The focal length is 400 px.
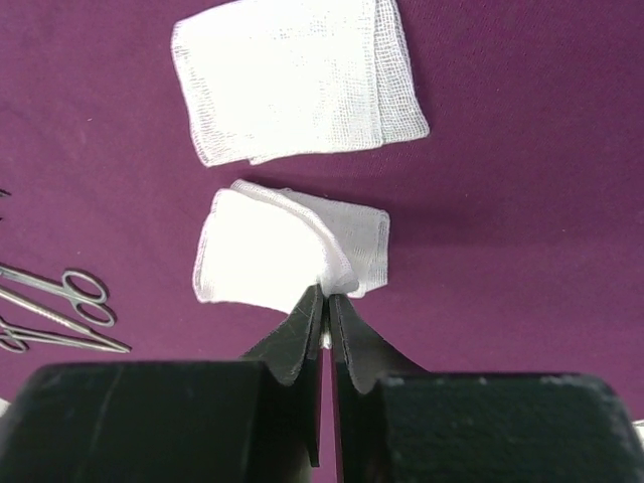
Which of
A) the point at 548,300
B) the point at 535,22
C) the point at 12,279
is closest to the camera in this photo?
the point at 535,22

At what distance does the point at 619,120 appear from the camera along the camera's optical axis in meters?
0.109

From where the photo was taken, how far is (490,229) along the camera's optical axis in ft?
0.468

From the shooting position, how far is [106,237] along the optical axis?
0.196 metres

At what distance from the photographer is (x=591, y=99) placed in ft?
0.352

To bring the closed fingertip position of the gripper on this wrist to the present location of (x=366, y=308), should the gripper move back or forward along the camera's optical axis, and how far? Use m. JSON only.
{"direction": "forward", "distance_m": 0.037}

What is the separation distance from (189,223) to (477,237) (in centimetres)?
12.1

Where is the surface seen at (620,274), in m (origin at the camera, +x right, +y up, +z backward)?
(0.106, -0.010, -0.143)

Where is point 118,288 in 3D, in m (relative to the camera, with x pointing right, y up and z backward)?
(-0.121, -0.023, -0.224)

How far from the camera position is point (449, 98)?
0.116 m

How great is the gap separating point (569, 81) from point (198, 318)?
203 mm

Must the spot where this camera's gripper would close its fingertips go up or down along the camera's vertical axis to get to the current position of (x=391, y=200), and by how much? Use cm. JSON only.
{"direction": "up", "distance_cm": 3.5}

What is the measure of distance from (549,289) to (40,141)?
0.708 feet

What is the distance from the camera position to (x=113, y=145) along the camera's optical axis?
155 mm

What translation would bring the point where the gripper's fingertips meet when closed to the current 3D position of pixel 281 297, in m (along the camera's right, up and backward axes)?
(-0.017, -0.001, -0.001)

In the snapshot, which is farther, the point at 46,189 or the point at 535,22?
the point at 46,189

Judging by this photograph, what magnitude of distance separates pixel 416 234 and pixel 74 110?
13.8 cm

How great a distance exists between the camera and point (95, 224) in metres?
0.192

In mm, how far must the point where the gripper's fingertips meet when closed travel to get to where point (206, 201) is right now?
64

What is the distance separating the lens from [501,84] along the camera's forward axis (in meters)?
0.110

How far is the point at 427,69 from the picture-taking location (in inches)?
4.40

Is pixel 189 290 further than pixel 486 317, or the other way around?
pixel 189 290

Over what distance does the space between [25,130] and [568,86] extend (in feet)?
0.647

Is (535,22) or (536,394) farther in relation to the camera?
(535,22)

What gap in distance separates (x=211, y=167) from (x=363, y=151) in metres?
0.060

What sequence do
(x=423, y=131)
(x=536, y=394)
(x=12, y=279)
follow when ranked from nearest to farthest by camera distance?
(x=536, y=394) → (x=423, y=131) → (x=12, y=279)

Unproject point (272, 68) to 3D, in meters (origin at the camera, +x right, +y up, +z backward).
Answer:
(-0.018, 0.055, -0.121)
